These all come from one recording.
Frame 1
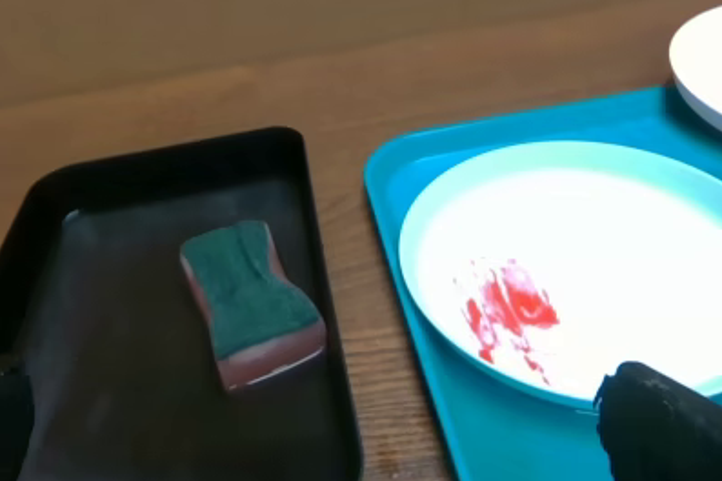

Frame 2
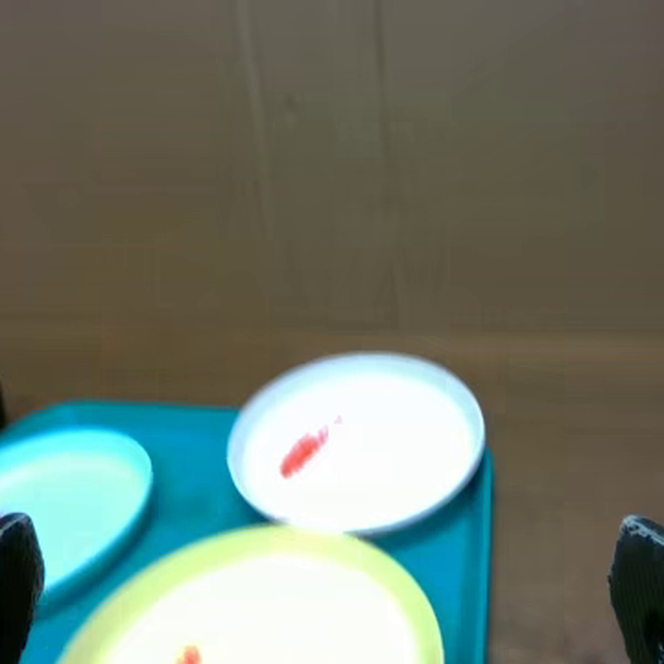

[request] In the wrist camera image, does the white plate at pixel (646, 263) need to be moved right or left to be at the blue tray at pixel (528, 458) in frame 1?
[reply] left
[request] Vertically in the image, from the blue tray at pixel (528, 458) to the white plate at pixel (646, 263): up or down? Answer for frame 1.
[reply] up
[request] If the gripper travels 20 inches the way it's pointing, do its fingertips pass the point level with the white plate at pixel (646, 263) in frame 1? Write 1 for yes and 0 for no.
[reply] 1
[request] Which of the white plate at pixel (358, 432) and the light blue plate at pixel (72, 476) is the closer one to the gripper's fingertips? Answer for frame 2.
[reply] white plate
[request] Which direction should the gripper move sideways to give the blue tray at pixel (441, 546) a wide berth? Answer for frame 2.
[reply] left
